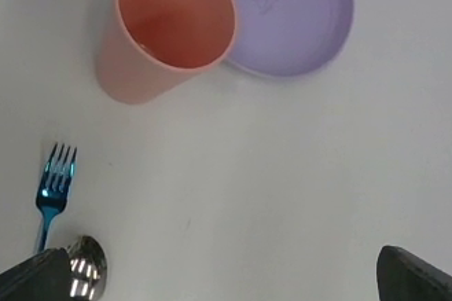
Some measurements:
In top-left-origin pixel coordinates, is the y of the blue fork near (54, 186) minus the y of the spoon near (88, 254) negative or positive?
Negative.
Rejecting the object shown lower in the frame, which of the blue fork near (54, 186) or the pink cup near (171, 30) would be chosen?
The pink cup.
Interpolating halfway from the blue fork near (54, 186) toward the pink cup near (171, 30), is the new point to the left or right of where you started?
Right.
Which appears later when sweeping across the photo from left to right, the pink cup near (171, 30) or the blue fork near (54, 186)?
The pink cup.
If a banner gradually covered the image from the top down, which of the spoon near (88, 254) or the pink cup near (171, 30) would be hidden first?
The pink cup.
